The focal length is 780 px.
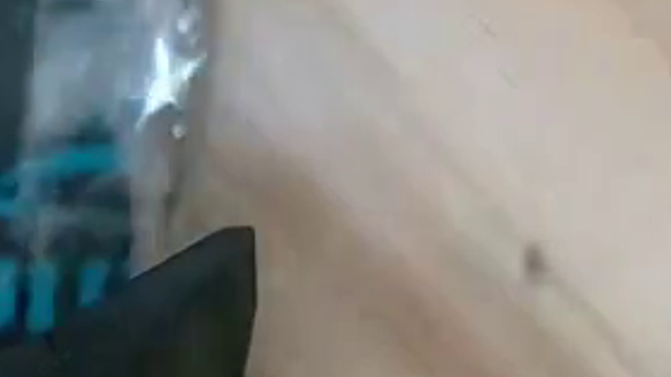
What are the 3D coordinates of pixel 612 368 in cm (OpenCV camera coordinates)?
(5.7, 3.7, 15.9)

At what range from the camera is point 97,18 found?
0.480ft

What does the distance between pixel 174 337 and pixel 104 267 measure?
0.219 ft

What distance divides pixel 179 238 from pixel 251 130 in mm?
24

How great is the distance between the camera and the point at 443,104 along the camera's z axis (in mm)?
158

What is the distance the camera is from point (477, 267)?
0.157 m

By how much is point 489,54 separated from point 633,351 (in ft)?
0.227

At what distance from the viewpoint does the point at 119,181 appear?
5.73 inches

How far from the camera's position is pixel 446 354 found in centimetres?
15.5

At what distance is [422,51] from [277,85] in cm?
3.0

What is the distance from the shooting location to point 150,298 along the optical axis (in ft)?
0.278

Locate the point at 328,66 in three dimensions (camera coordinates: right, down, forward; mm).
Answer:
(-1, -24, 155)

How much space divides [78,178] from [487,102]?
0.260 ft

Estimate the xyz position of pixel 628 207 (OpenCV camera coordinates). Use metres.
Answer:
(0.063, 0.004, 0.161)

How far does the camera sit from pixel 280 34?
15.4 centimetres

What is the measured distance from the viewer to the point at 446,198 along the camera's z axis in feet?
0.514

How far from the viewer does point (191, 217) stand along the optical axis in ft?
0.493

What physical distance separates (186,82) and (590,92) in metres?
0.083
